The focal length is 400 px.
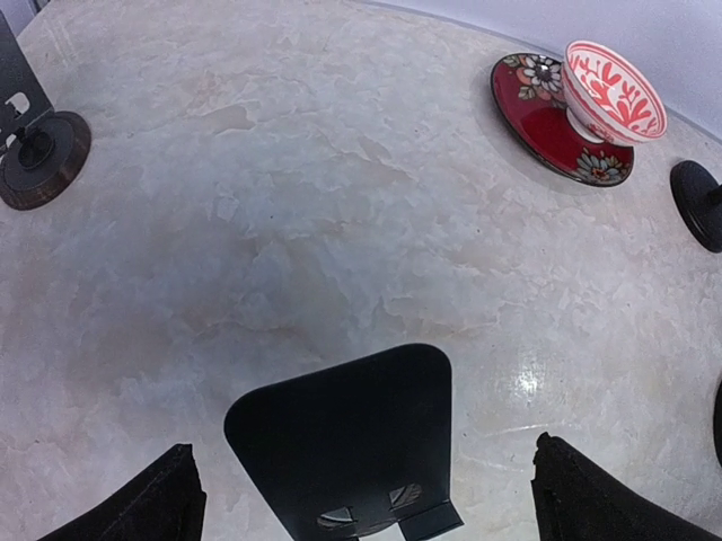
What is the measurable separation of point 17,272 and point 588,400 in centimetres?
41.6

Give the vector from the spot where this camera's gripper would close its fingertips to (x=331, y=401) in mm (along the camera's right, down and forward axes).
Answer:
(-10, -16, 9)

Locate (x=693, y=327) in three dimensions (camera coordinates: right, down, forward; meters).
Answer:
(0.307, 0.053, 0.278)

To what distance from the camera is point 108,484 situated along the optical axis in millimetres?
178

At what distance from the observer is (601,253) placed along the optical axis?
28.5 centimetres

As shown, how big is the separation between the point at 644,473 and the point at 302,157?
355 mm

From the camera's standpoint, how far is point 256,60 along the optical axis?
0.988 feet

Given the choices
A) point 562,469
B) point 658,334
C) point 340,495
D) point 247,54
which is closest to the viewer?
point 562,469

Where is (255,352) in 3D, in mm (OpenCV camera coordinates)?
(-62, 47, 221)

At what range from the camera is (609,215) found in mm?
301

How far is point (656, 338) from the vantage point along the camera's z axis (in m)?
0.267

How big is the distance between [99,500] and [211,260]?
0.168m

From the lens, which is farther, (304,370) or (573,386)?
(573,386)

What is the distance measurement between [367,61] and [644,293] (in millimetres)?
314

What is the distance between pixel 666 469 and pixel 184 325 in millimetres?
375

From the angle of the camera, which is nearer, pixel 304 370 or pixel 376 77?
pixel 304 370

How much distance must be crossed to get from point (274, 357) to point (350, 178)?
0.131 metres

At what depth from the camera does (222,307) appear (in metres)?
0.227

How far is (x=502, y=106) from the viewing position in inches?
11.65

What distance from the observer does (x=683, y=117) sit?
41.7 centimetres

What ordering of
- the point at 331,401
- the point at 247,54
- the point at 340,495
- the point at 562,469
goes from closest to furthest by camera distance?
the point at 562,469, the point at 331,401, the point at 340,495, the point at 247,54

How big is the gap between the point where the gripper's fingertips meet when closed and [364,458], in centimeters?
2.6

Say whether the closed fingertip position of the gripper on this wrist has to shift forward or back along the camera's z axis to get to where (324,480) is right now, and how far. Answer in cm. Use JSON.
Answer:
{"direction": "forward", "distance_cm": 2.4}

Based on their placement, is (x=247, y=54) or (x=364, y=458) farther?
(x=247, y=54)

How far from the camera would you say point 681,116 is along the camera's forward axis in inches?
16.42

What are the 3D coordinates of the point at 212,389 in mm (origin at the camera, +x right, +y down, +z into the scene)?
(-85, 68, 210)

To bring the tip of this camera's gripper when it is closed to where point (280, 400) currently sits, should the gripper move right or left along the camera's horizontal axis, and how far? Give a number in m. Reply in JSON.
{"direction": "left", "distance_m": 0.022}
